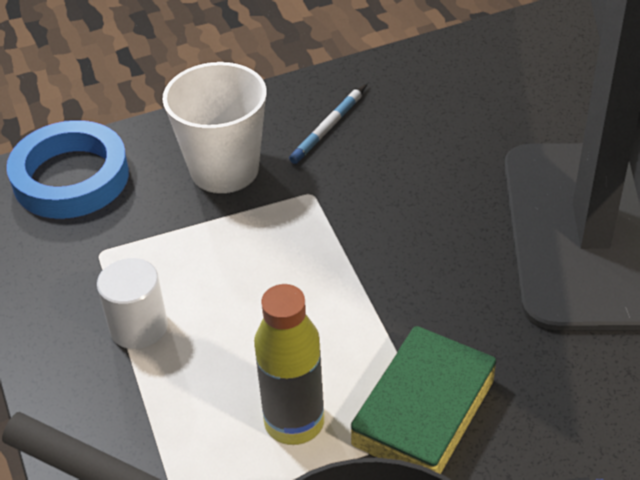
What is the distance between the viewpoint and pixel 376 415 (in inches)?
32.73

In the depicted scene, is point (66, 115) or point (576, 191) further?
point (66, 115)

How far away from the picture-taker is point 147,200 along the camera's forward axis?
1039 mm

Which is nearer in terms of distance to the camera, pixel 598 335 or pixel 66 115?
pixel 598 335

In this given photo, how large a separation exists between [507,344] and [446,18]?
1.767m

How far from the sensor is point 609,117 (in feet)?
2.820

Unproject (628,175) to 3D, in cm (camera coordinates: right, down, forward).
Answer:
(27.9, -5.8, 102.4)

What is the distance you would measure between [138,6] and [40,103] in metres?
0.388

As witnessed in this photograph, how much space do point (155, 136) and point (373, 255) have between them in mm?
265

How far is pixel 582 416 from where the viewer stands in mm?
857

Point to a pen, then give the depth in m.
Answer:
(326,125), 1.090 m

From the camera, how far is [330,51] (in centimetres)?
250.0

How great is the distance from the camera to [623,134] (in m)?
0.871

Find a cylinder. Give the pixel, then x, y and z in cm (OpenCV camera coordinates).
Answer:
(133, 303), at (-14.4, 4.9, 87.8)

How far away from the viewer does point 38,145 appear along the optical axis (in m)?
1.066

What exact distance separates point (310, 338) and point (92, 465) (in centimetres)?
17.0

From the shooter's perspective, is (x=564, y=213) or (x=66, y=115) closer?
(x=564, y=213)

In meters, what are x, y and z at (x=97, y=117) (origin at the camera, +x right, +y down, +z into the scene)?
(-0.465, -0.256, 2.372)

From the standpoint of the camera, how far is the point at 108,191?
103.1cm
